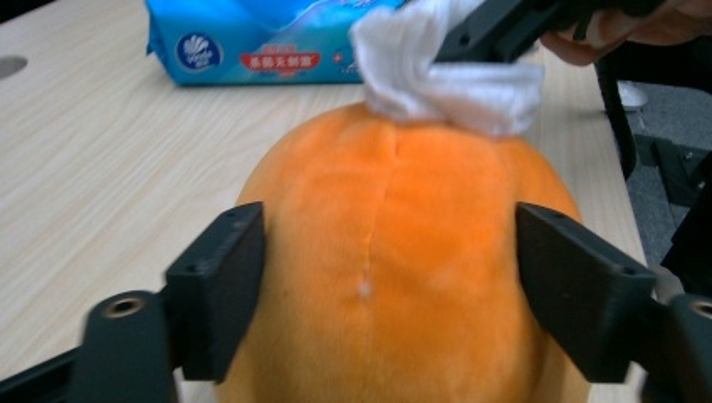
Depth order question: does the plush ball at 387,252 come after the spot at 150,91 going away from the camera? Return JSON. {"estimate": false}
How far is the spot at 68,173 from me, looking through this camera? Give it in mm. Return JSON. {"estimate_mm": 235}
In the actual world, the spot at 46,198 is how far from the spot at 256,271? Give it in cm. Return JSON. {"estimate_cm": 21.7}
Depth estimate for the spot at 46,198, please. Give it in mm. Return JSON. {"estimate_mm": 220}
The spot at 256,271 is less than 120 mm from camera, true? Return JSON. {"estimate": true}
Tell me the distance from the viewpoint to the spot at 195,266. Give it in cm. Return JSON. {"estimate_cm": 6.5}
